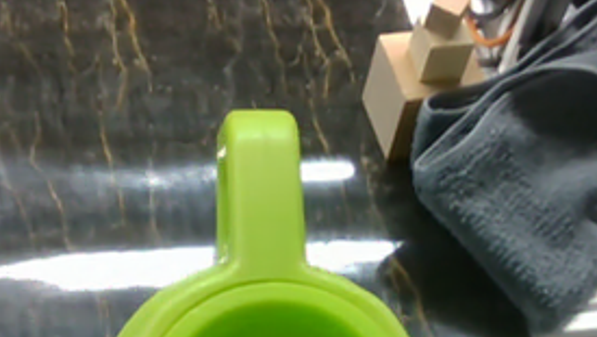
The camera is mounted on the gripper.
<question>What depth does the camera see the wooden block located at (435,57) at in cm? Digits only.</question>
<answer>62.0</answer>
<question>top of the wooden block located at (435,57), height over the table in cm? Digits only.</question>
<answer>9.1</answer>
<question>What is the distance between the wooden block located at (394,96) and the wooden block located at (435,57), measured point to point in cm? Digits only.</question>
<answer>3.9</answer>
